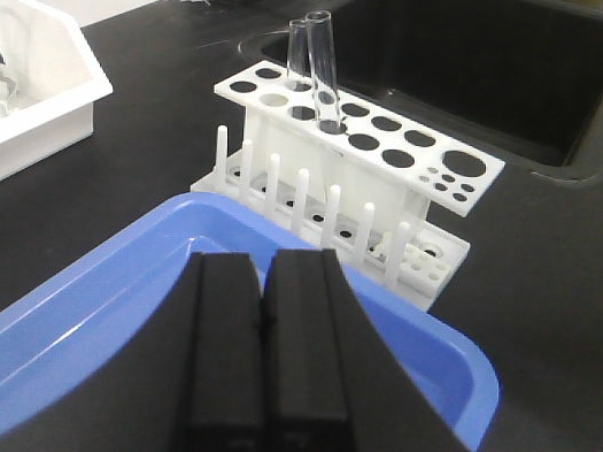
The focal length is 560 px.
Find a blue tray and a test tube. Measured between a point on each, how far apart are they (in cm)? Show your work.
Blue tray: at (15, 365), depth ≈ 35.0 cm
Test tube: at (322, 54), depth ≈ 39.5 cm
Difference in the image plane ≈ 27.7 cm
Depth difference = 39.5 - 35.0 = 4.5 cm
Distance = √(difference in the image plane² + depth difference²) = √(27.7² + 4.5²) = 28.1 cm
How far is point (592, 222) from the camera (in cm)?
50.2
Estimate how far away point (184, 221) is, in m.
0.44
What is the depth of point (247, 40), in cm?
76.7
